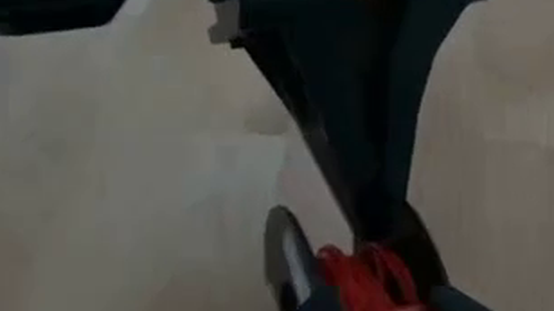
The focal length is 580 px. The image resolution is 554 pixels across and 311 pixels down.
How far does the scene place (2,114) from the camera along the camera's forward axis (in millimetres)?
272

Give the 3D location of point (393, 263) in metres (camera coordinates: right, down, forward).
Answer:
(0.032, 0.030, 0.157)

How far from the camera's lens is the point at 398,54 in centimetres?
15.4

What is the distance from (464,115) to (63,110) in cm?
18.0

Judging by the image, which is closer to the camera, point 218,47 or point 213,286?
point 213,286

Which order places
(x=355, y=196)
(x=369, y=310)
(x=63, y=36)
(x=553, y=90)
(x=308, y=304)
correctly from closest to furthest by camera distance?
1. (x=308, y=304)
2. (x=369, y=310)
3. (x=355, y=196)
4. (x=553, y=90)
5. (x=63, y=36)

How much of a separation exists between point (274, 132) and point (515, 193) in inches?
4.16

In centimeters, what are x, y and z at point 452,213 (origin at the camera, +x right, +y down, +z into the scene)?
(7.0, 2.3, 22.8)

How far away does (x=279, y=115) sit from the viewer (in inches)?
10.50

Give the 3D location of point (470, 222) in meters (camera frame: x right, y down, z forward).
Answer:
(0.077, 0.026, 0.225)

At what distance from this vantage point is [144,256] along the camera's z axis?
0.220 metres

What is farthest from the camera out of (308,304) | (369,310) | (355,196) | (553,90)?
(553,90)

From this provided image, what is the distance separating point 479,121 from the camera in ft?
0.860

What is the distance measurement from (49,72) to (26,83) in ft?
0.038

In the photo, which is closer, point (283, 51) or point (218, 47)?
point (283, 51)

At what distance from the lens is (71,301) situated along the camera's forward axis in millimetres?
208

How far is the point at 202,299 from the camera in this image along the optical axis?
8.15 inches

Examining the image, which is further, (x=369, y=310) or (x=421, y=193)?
(x=421, y=193)

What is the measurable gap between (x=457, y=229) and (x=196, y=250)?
0.101 meters

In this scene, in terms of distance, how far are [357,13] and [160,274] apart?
12.0cm

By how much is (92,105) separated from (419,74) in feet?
0.549

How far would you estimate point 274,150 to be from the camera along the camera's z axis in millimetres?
253

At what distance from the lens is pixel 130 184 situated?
0.243 m
